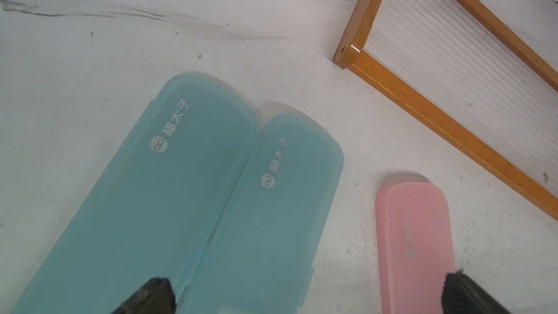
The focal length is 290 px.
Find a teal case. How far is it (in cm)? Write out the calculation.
Position in the image: (135, 236)
Edges: (74, 216), (184, 290)
Size in pixels = sqrt((184 - 74)^2 + (290 - 216)^2) = 133 px
Physical size: about 7.6 cm
Depth = focal length * physical size / size in pixels = 290 * 7.6 / 133 = 16.6 cm
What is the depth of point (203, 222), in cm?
19.0
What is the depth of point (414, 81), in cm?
29.6
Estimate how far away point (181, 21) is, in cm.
22.7
